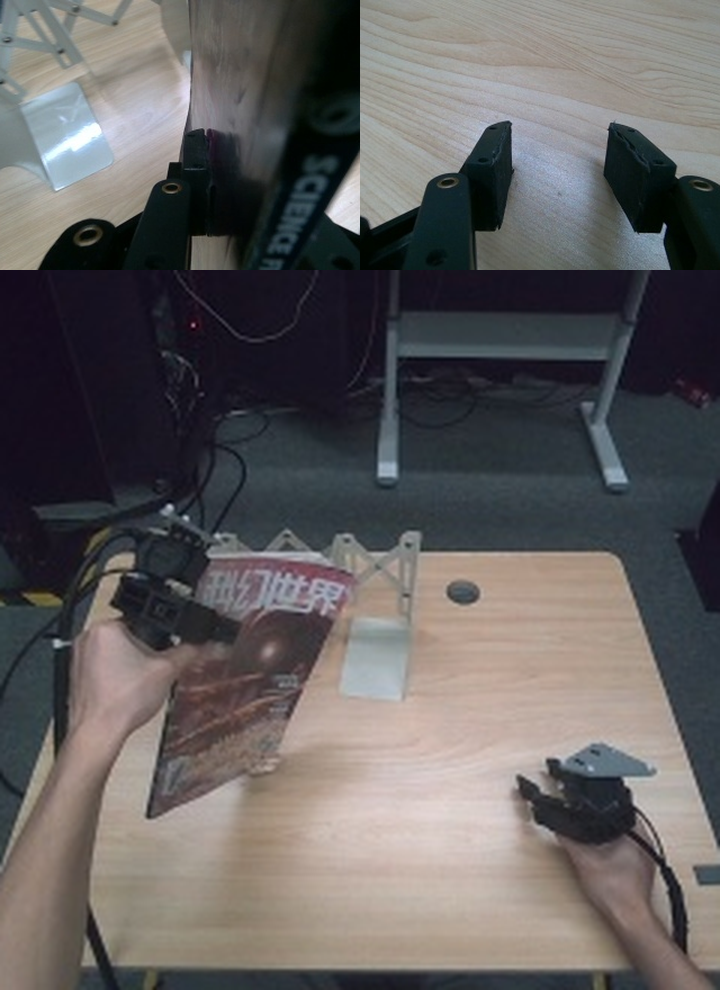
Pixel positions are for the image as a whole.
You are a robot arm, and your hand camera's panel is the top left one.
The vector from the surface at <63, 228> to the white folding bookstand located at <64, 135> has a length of 12cm.
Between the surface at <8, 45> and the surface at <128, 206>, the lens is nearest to the surface at <8, 45>.
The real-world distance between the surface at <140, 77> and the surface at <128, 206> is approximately 19cm.
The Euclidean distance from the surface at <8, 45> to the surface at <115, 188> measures 20cm.
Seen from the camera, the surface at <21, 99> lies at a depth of 35cm.
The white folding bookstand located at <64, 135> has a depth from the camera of 34cm.
